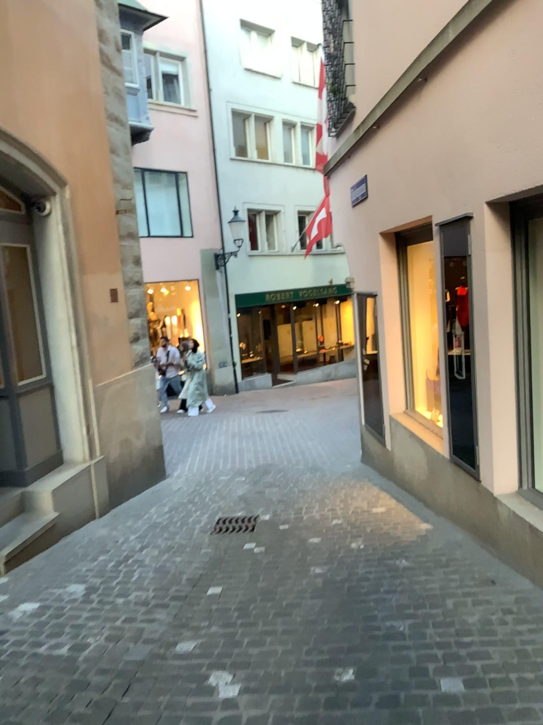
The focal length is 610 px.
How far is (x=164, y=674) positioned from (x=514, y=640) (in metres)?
1.52

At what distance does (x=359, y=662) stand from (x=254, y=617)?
725 millimetres

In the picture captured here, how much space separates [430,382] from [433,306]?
0.61 metres

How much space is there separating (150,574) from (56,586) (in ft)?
1.83

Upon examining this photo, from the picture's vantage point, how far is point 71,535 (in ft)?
15.4

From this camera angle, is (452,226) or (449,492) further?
(449,492)

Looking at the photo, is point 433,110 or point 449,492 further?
point 449,492

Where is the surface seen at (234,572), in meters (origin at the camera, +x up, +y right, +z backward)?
(-1.37, -0.22, -3.81)

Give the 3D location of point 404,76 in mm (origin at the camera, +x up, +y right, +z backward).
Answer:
(2031, 981, -4430)

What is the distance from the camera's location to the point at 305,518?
480 cm

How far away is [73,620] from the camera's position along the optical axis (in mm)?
3182

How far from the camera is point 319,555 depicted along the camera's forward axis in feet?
13.0

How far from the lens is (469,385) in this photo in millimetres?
4199

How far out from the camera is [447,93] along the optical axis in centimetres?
384

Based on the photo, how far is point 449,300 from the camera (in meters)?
4.23

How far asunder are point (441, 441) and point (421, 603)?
1.68 metres

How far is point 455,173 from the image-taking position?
376cm

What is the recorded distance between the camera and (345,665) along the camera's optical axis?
8.30ft

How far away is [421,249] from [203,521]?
280 cm

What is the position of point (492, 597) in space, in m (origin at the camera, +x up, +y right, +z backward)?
(-1.23, 1.12, -3.07)
